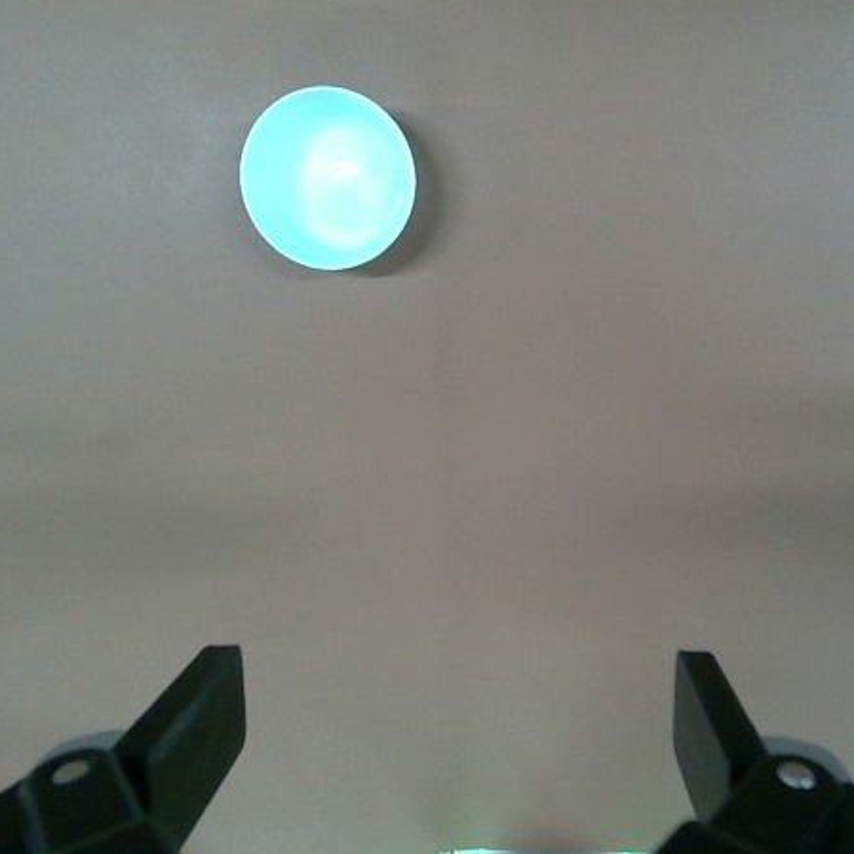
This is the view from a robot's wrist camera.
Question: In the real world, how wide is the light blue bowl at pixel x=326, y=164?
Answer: I'd put it at 11.9 cm.

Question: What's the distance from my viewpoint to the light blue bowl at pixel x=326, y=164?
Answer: Roughly 53.3 cm.

